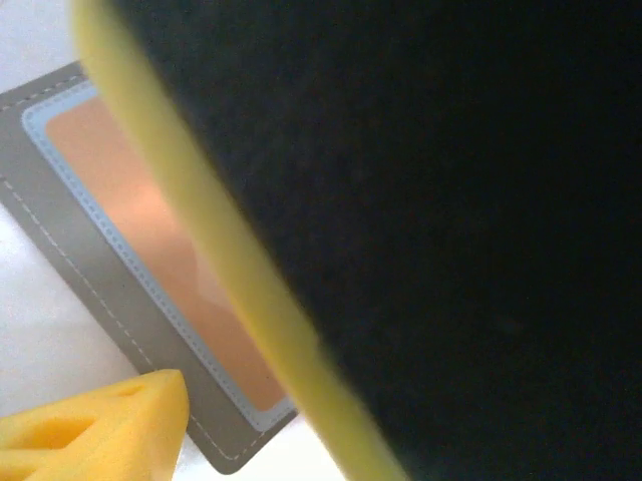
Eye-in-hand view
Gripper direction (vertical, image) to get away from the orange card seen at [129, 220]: down.
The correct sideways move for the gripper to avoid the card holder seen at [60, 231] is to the right.
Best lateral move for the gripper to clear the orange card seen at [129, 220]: right.
